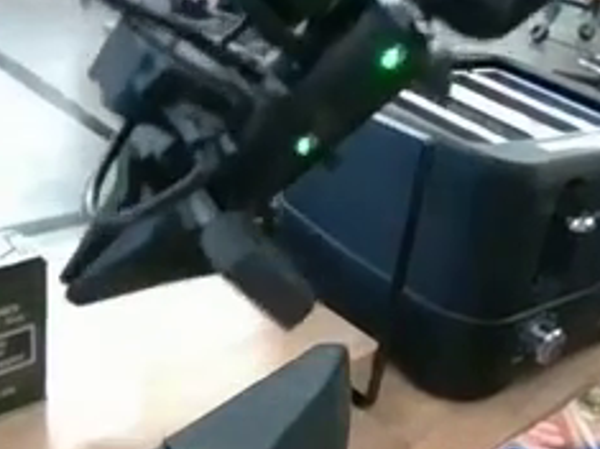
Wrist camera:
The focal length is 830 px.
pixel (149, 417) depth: 42.7 cm.
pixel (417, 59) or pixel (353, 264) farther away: Pixel (353, 264).
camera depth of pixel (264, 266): 34.8 cm.
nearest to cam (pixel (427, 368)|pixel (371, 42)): Pixel (371, 42).
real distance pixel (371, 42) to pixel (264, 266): 11.7 cm.
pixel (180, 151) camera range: 39.4 cm.
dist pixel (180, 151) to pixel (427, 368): 23.4 cm.
